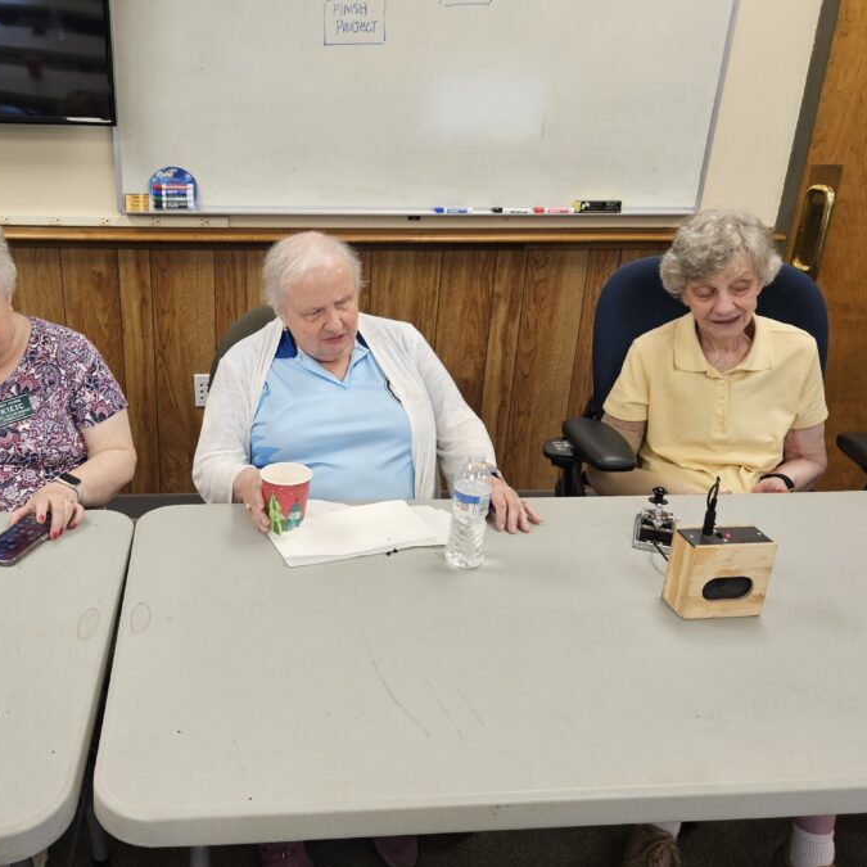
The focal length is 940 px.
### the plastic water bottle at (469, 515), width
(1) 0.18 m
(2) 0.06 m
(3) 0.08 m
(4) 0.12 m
2

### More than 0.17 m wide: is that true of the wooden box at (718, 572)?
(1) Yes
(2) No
2

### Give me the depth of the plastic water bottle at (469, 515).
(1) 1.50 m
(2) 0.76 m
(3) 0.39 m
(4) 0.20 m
1

